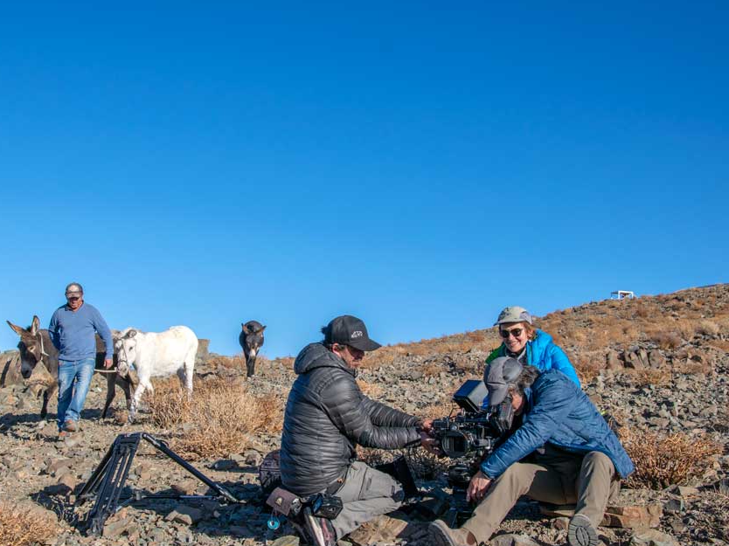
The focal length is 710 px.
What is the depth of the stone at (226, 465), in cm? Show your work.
Opposite edges: (210, 465), (238, 465)
True size ≈ 34.8 cm
Size in the image = 238 − 210 = 28 px
Depth = focal length × true size / size in the image = 710 × 34.8 / 28 = 882.4 cm
